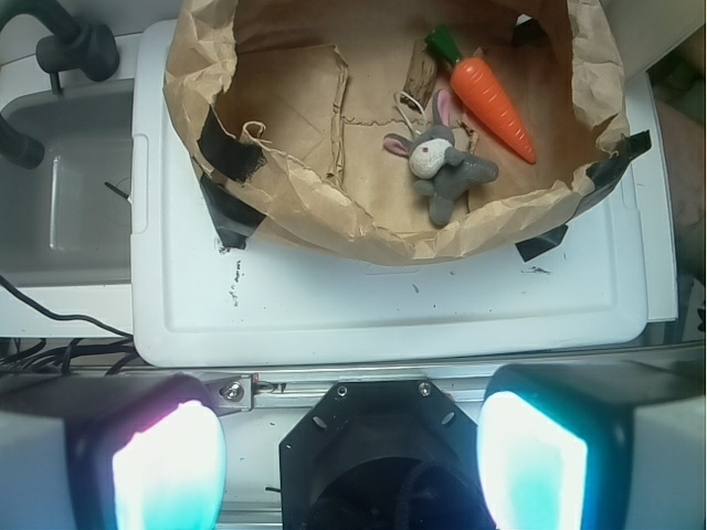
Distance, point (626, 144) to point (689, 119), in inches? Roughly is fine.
~9 inches.
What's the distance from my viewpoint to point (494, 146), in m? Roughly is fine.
~0.29 metres.
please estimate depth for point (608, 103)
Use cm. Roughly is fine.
~18 centimetres.
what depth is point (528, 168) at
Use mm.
~286 millimetres.
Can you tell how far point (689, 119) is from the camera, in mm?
~291 millimetres.
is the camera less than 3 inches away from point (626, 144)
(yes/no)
No.
